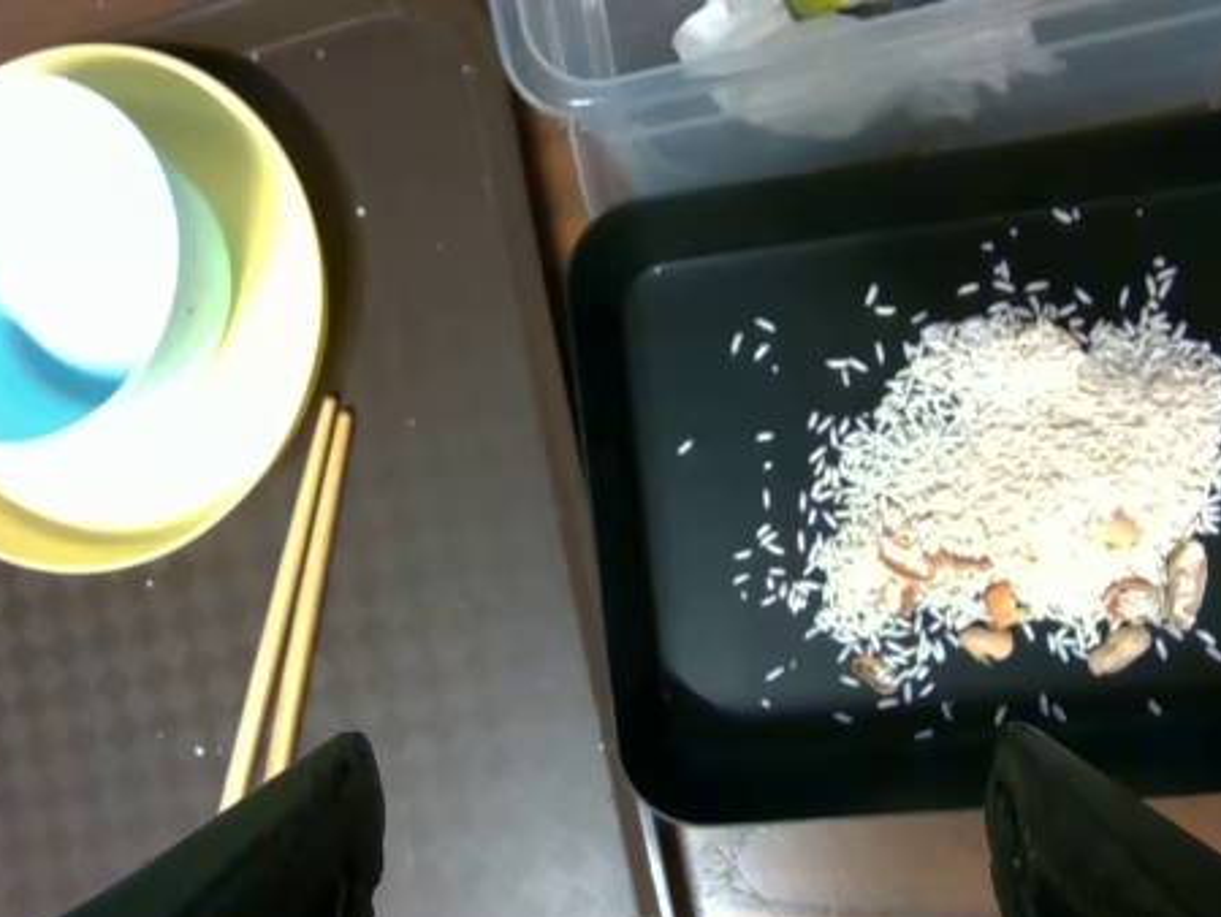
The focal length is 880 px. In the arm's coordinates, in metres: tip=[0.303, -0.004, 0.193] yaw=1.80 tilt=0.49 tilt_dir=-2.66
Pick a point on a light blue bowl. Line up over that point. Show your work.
Light blue bowl: at (14, 242)
Spot straight below the gripper: (749, 618)
Gap right in the image ≈ -0.270 m
Gap up in the image ≈ 0.134 m
Image right, in the arm's axes = (cos(yaw), sin(yaw)) = (cos(1.80), sin(1.80)) = (-0.227, 0.974)
Image up, in the arm's axes = (-sin(yaw), cos(yaw)) = (-0.974, -0.227)
Move = gap right · image right + gap up · image up = -0.270 · (-0.227, 0.974) + 0.134 · (-0.974, -0.227) = (-0.069, -0.293) m
New position = tip + move = (0.303, -0.004) + (-0.069, -0.293) = (0.234, -0.297) m
Distance to move = √((-0.069)² + (-0.293)²) = 0.301 m
Lined up already (within 0.02 m)? 0.301 ≥ 0.02, so no
